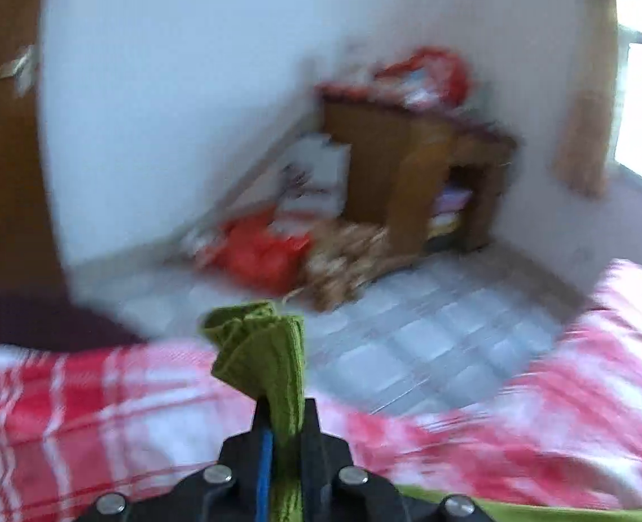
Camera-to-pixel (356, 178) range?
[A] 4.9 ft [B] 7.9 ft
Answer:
A
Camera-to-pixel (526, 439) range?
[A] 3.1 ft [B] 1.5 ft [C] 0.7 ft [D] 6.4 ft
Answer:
C
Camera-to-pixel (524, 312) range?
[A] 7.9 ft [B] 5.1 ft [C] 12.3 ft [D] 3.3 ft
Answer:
B
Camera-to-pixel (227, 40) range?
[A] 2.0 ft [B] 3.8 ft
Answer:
B
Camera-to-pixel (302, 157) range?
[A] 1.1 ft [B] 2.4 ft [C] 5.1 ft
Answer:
C
